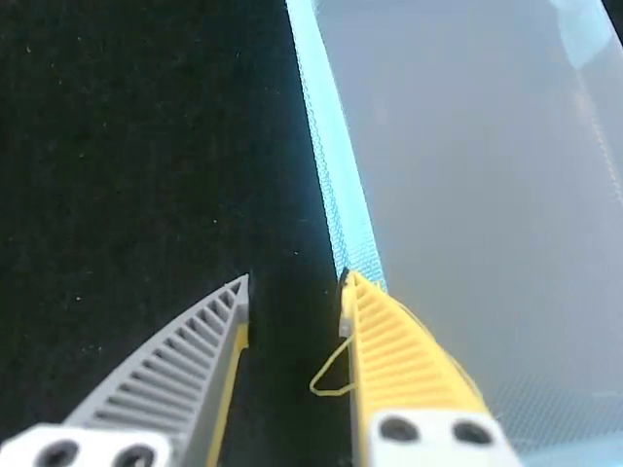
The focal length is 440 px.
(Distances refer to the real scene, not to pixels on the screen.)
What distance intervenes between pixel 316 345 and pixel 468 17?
146mm

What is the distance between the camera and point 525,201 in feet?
0.542

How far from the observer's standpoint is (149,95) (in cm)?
18.3

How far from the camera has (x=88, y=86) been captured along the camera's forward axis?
183 millimetres

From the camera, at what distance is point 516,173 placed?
0.168 metres

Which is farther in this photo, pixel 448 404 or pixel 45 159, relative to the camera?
pixel 45 159

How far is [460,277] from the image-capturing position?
0.157 meters

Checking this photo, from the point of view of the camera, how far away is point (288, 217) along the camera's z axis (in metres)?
0.172

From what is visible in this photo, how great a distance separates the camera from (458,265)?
159mm

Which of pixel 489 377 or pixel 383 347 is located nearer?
pixel 383 347

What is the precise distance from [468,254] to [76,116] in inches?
6.34

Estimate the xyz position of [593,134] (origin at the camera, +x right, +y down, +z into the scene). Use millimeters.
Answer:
(114, -36, 173)

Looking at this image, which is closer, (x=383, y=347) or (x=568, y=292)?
(x=383, y=347)

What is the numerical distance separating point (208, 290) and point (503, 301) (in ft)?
0.345

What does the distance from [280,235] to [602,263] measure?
0.117 metres

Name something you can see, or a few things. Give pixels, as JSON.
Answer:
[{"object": "teal zipper band", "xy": [331, 186]}]

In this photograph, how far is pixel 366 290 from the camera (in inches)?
4.79

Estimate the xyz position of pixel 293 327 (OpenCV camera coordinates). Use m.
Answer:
(-0.003, 0.036, 0.161)
